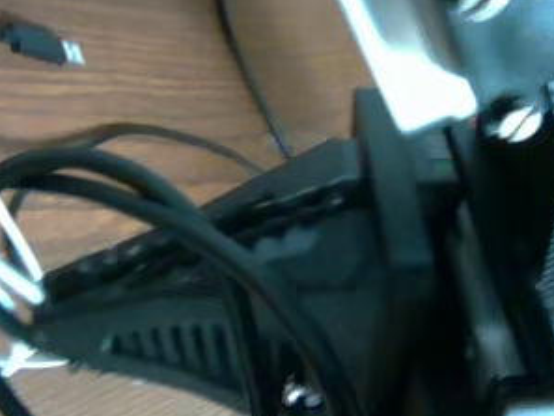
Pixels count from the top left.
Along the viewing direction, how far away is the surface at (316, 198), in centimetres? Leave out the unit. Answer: 13.6
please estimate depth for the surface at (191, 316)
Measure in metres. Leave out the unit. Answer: 0.129
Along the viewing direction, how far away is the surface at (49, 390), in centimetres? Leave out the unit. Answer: 32.8
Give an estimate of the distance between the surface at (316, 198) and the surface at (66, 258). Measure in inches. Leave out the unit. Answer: 9.4
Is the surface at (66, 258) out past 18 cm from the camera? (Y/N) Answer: Y.
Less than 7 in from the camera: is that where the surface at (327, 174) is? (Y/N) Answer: Y.
